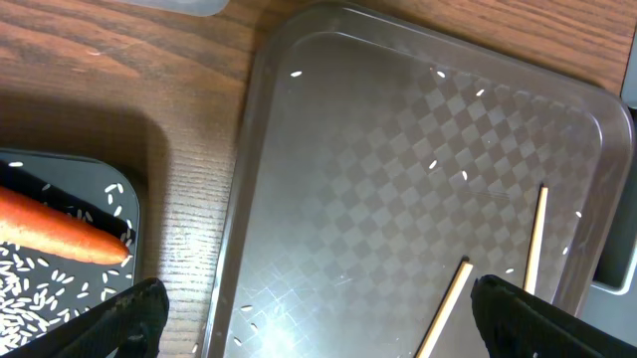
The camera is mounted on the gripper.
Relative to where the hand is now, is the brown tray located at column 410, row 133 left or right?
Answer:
right
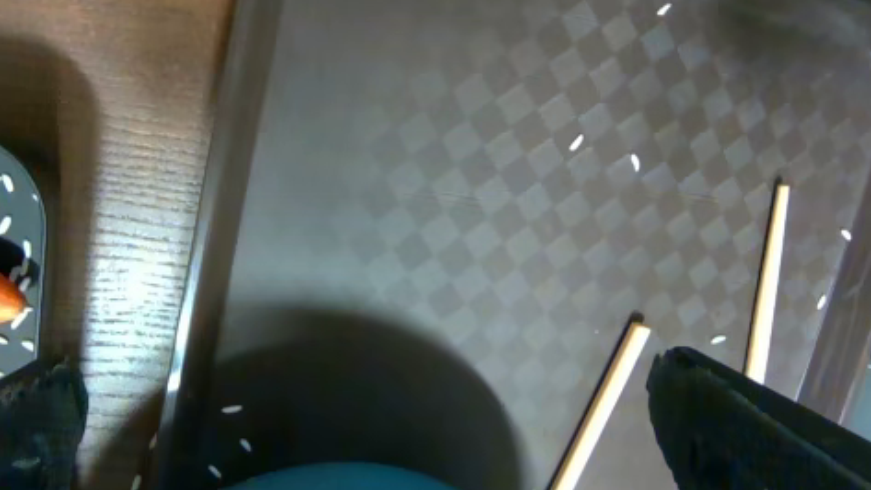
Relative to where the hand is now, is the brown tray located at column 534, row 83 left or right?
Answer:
right
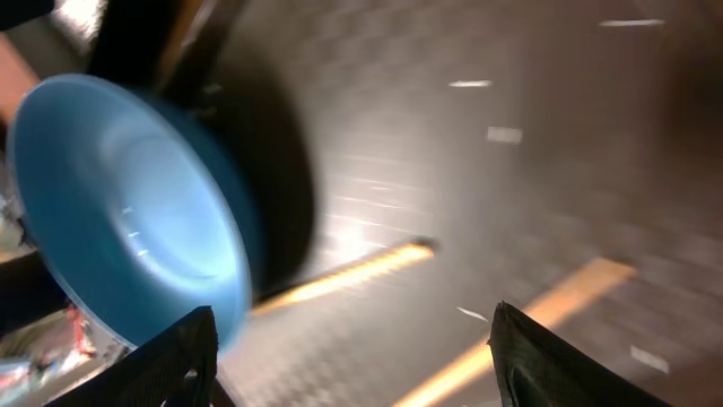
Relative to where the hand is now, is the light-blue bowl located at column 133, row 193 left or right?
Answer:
left
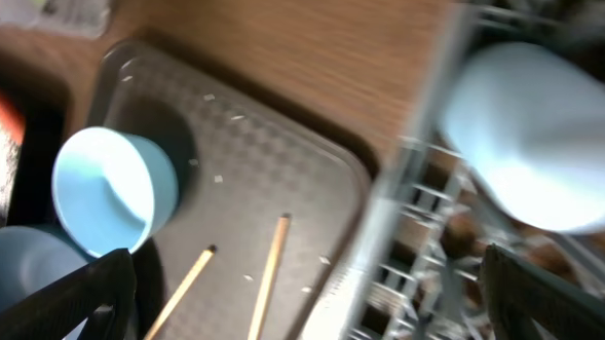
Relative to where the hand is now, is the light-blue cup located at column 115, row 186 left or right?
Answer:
left
